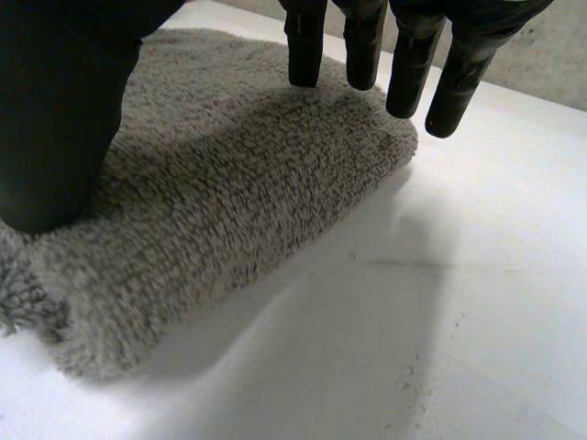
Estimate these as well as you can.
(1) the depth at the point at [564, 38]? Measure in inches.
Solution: Approximately 19.0 in.
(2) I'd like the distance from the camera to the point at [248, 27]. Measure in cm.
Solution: It's roughly 62.0 cm from the lens.
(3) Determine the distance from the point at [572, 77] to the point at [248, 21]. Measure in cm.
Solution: Roughly 52.2 cm in a straight line.
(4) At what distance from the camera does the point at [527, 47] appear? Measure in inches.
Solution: Approximately 20.0 in.
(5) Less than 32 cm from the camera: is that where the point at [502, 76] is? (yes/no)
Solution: No
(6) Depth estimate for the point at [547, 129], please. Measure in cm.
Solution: 38.4 cm or so.
